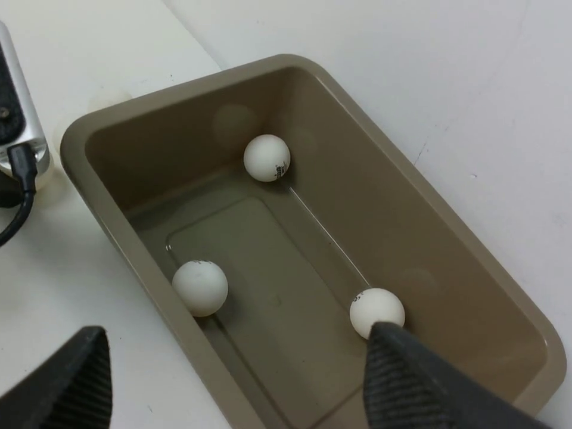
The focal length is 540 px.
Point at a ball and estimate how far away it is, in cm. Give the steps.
Pixel: (199, 282)
Edges: (186, 262), (218, 309)
Size in the image = √((218 − 186)² + (309 − 262)²) = 57 px
Physical size ≈ 3.9 cm
Depth = focal length × physical size ÷ size in the image = 540 × 3.9 ÷ 57 = 36.9 cm
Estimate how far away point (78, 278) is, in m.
0.389
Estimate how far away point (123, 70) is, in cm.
50.9
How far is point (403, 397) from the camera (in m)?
0.098
